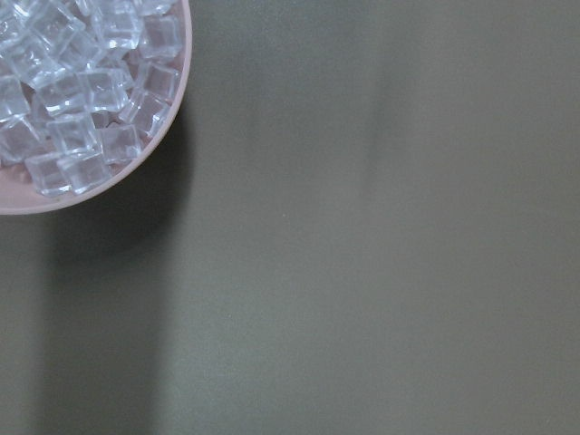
Prompt: Which of point (x=294, y=166) and point (x=64, y=186) is at the greater distance from the camera?
Response: point (x=294, y=166)

Prompt: Check whether the distance from the camera to point (x=237, y=22) is below 18 cm. (Y/N)
Response: N.

Prompt: What's the camera's distance to point (x=333, y=333) in cm?
Response: 35.9

Prompt: Is point (x=488, y=255) nearer than 60 cm to the camera or not? (Y/N)
Response: Y.

Prompt: Could you estimate how far point (x=73, y=323) is from the camera in cm?
Response: 33.4

